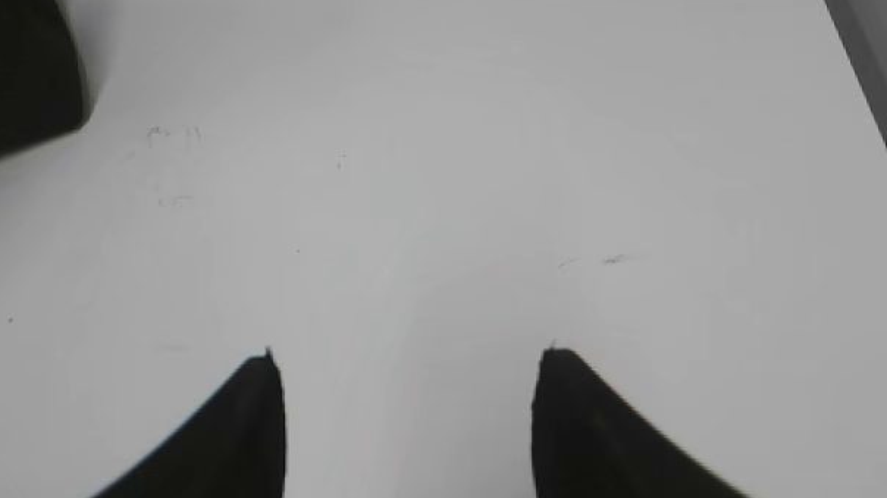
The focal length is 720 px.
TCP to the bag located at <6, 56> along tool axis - 13 inches
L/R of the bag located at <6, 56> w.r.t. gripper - Left
